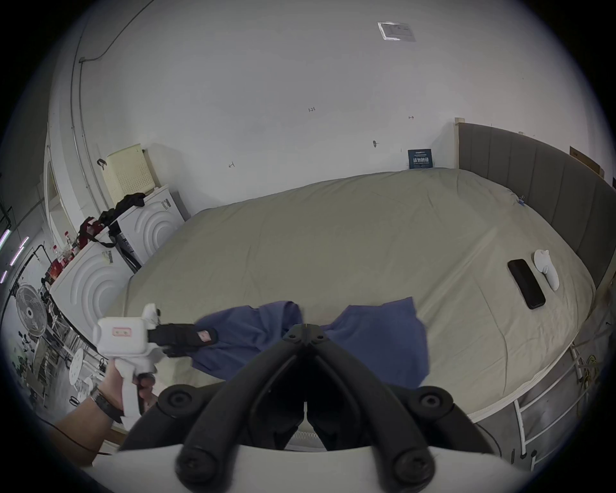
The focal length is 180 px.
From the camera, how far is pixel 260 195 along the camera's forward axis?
1274mm

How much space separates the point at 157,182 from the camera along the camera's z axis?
123.1cm

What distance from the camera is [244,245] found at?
2.146 ft

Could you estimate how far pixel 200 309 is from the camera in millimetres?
431

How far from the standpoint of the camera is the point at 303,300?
38.9 centimetres

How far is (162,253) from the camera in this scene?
841 millimetres

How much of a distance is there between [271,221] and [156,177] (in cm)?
142.8

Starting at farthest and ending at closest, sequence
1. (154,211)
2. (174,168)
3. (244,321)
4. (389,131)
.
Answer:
(174,168)
(154,211)
(389,131)
(244,321)

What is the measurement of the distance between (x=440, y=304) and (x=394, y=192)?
0.566 metres

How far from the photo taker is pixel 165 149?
1.071 m

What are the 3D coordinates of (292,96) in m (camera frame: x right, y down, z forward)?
(-0.093, -0.904, 0.852)

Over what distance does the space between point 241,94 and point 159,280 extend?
1.164 meters

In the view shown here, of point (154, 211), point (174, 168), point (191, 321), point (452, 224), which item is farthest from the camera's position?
point (174, 168)

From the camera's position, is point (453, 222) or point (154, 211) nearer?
point (453, 222)

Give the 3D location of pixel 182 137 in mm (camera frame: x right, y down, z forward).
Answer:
(-967, -844, 1019)

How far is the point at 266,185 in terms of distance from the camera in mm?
1221

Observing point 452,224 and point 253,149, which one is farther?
point 253,149

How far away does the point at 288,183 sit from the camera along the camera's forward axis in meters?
1.198

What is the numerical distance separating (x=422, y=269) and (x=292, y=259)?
342 millimetres

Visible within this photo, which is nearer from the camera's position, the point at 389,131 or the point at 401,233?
the point at 401,233

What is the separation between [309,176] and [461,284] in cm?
106.9

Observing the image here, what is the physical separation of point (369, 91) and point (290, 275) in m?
1.118

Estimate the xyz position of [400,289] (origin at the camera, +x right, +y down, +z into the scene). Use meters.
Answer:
(0.196, 0.090, 0.347)
